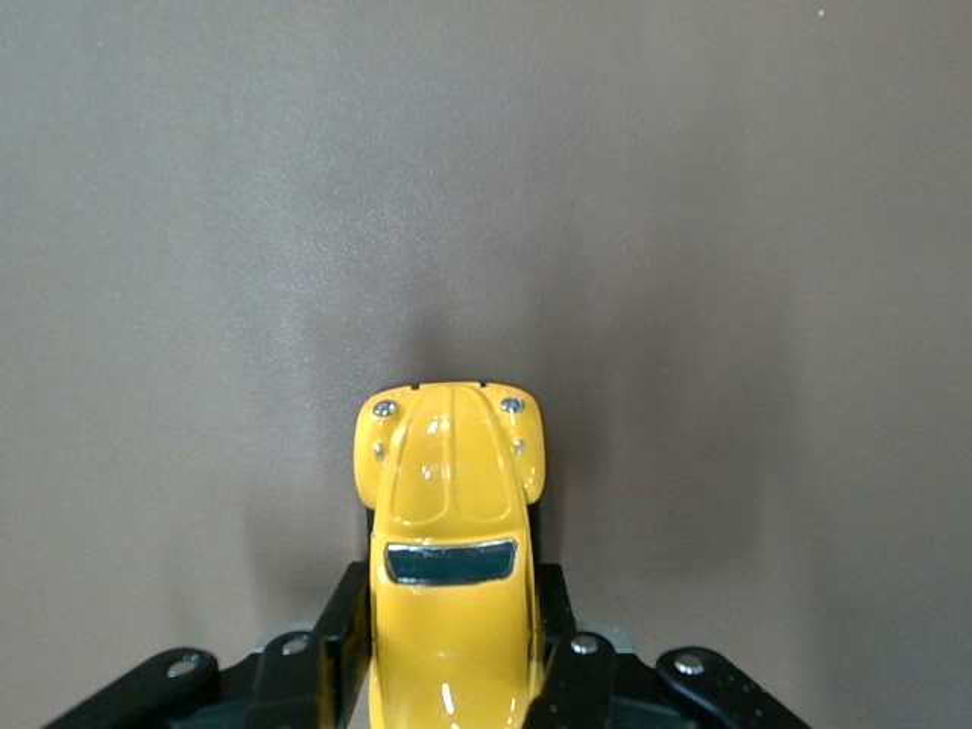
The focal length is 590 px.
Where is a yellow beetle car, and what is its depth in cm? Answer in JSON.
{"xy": [450, 549], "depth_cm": 12.9}
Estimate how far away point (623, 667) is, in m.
0.115
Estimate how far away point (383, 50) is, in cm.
14.8
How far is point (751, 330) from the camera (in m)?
0.159
